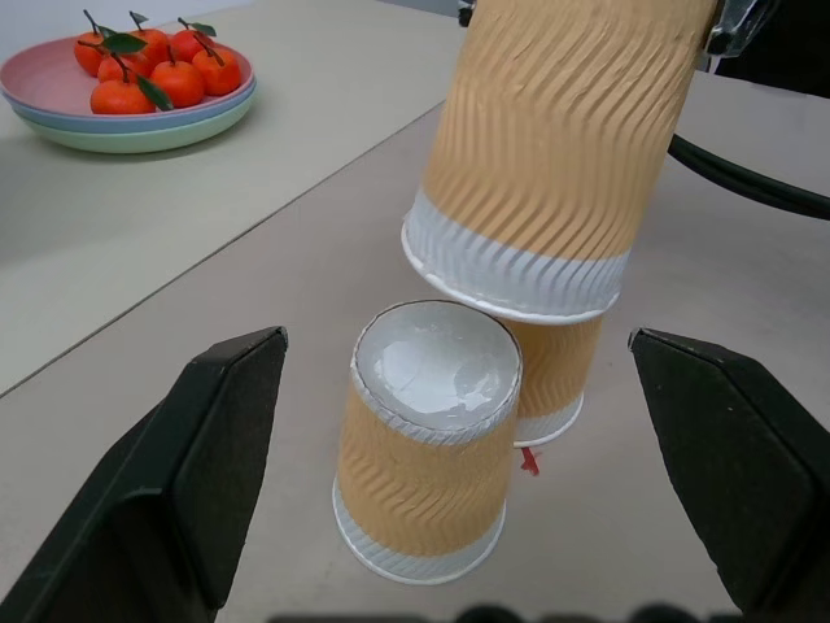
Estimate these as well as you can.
Please tell me the depth of the paper cup seen at [419, 493] as seen from the camera.
[a] 8.9 inches
[b] 4.3 inches
[c] 6.2 inches
[d] 12.8 inches

[c] 6.2 inches

Edge to edge, how wide is the paper cup seen at [419, 493]?
[a] 4.0 inches
[b] 2.1 inches

[b] 2.1 inches

